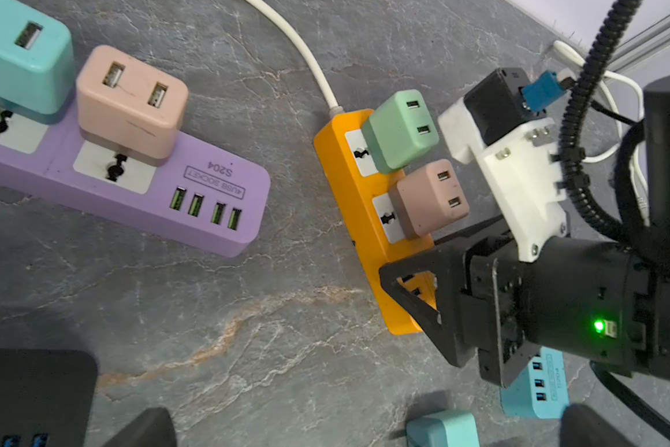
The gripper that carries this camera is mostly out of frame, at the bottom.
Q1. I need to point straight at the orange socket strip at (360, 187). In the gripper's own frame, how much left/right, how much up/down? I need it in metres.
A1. 0.005 m right, then 0.025 m down

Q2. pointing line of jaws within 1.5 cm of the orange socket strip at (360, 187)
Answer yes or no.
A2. No

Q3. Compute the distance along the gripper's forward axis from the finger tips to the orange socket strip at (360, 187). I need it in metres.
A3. 0.195 m

